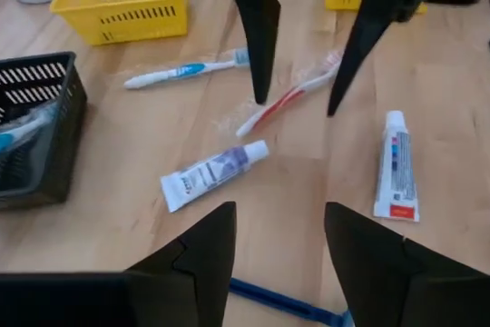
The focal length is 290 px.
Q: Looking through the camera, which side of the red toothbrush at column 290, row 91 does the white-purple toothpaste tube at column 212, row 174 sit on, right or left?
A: left
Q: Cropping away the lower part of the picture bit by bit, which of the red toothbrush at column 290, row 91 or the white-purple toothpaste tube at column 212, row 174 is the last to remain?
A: the red toothbrush
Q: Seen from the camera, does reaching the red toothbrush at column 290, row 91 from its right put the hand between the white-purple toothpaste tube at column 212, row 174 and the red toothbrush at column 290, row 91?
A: no
